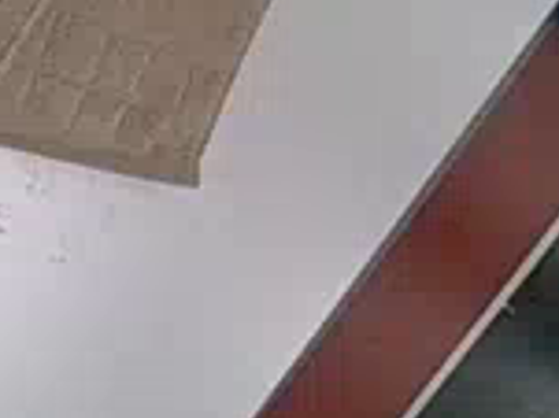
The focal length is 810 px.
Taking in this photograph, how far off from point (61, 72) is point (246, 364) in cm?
30.5

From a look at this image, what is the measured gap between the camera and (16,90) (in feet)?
1.131

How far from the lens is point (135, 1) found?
0.365 metres

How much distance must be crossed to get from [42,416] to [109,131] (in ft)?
0.641

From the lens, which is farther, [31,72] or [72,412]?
[72,412]

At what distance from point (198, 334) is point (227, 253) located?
0.212 feet

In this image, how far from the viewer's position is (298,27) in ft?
1.487

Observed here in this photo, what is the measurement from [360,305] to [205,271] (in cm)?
192.2

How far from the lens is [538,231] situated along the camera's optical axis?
116.32 inches

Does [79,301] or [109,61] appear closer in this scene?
[109,61]

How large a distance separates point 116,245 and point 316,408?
2215mm

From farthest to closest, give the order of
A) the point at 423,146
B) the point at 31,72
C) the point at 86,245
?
1. the point at 423,146
2. the point at 86,245
3. the point at 31,72

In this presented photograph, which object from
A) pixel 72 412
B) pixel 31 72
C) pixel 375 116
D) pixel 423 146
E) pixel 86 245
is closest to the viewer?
pixel 31 72

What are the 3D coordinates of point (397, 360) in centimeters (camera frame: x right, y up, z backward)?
(37.4, -50.1, -276.3)

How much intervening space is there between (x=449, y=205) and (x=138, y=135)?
210.4cm

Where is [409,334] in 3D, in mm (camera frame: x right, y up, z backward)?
(402, -408, -2717)

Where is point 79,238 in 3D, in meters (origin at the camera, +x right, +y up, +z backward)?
(-0.108, -0.016, -0.423)

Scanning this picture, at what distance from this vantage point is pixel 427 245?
97.99 inches

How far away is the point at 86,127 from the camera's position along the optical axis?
0.380 m

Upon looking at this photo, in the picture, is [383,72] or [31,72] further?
[383,72]

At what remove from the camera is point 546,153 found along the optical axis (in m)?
2.684

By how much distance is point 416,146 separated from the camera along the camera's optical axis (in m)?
0.595

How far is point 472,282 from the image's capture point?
111.21 inches
